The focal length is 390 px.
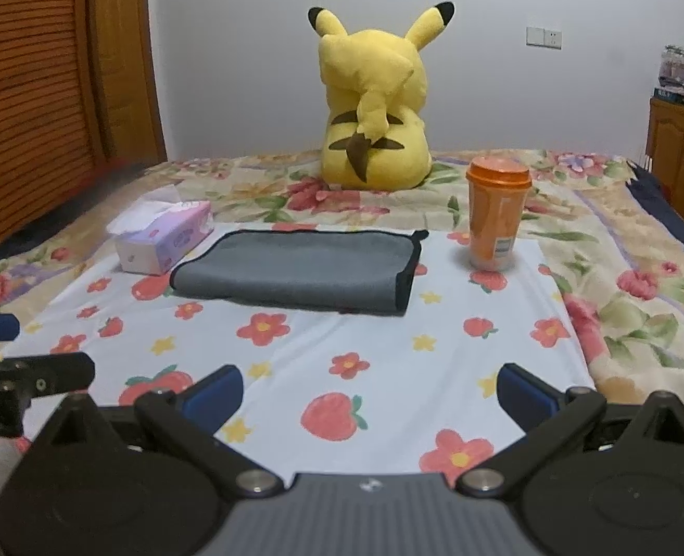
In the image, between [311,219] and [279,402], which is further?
[311,219]

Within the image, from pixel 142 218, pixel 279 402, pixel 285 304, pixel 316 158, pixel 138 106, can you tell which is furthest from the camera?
pixel 138 106

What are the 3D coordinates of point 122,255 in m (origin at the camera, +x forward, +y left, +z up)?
(0.524, 0.340, 0.034)

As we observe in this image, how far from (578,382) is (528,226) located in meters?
0.39

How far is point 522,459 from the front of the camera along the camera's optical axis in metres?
0.06

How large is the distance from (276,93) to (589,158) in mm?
1432

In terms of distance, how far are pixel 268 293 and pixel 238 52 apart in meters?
1.71

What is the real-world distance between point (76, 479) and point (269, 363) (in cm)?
31.2

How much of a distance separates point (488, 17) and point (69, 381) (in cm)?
184.2

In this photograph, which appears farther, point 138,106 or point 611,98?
point 138,106

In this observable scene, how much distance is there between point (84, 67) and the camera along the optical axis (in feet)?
2.59

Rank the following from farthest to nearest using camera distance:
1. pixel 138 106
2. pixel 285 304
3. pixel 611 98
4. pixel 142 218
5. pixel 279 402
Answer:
pixel 138 106
pixel 611 98
pixel 142 218
pixel 285 304
pixel 279 402

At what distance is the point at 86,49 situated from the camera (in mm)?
771

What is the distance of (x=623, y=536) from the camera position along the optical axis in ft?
0.11

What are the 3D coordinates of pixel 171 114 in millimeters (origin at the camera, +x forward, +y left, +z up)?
(1875, 975, 906)

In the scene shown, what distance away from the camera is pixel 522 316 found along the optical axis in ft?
1.27

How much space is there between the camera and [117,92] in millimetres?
1512

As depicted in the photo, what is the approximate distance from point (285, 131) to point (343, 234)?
1436mm

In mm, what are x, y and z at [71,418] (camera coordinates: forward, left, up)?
(70, 65, -33)

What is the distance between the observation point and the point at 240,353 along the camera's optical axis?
37.1 cm

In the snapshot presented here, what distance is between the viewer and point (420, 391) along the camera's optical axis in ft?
1.02

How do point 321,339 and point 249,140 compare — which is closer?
point 321,339

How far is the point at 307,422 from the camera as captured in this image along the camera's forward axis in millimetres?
292
